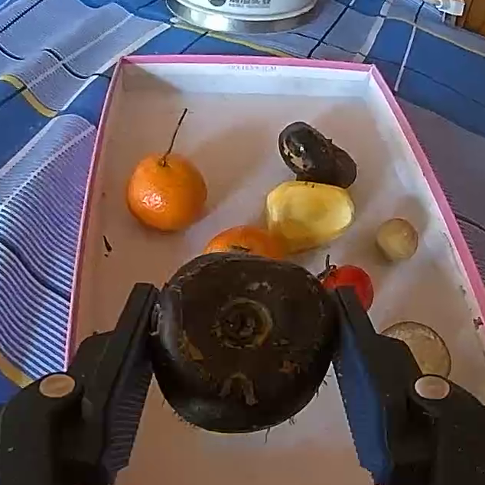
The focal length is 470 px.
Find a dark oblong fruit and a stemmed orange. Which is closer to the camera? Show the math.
Dark oblong fruit: pixel (317, 155), depth ≈ 25.3 cm
Stemmed orange: pixel (167, 192), depth ≈ 22.9 cm
Compare the depths: 22.9 < 25.3
Answer: stemmed orange
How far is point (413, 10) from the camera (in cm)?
50.4
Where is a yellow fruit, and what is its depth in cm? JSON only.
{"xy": [309, 215], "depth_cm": 22.9}
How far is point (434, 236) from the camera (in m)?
0.247
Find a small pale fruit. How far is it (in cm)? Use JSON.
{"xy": [397, 238], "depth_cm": 23.4}
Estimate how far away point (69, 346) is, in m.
0.167
